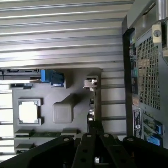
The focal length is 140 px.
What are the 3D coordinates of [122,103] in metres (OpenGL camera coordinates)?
(0.093, -0.049, -0.340)

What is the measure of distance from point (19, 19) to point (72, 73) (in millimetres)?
189

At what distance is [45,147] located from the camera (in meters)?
0.09

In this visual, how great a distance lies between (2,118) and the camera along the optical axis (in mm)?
349

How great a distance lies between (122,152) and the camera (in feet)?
0.27

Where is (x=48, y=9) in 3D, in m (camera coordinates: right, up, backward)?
(-0.087, 0.182, -0.339)

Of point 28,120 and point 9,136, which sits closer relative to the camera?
point 28,120

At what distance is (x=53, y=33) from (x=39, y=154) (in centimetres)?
31.0

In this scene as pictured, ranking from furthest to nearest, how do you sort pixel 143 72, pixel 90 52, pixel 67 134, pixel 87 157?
pixel 90 52 → pixel 67 134 → pixel 143 72 → pixel 87 157

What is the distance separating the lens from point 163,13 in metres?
0.17

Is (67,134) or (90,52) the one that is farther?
(90,52)

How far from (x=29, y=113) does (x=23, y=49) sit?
0.16 metres

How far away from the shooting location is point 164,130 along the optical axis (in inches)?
7.29

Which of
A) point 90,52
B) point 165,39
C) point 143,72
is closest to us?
point 165,39

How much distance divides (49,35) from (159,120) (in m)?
0.30

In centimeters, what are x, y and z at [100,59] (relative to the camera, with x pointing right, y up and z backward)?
(4.0, 5.8, -34.0)

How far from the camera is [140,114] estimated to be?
32.3cm

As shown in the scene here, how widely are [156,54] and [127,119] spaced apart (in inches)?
6.95

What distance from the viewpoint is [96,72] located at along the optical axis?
33.6cm

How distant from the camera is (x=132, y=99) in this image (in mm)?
323

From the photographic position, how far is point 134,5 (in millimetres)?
242

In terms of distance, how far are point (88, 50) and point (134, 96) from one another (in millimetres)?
152

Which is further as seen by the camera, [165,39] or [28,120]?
[28,120]
